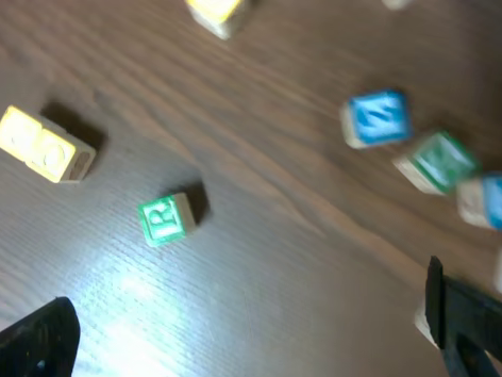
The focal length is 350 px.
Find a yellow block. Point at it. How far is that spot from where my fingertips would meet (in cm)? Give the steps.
Where the fingertips would meet: at (240, 317), depth: about 9.5 cm
Yellow block: at (18, 129), depth: about 24.7 cm
Forward = object depth - fingertip depth = 24.7 - 9.5 = 15.2 cm
Right of the fingertips: about -16.0 cm
Down from the fingertips: about -7.9 cm
Total distance = sqrt(forward^2 + right^2 + down^2) = sqrt(15.2^2 + (-16.0)^2 + (-7.9)^2) = 23.4 cm
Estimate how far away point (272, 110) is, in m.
0.259
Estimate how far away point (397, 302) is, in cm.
25.4
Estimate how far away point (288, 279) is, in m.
0.261
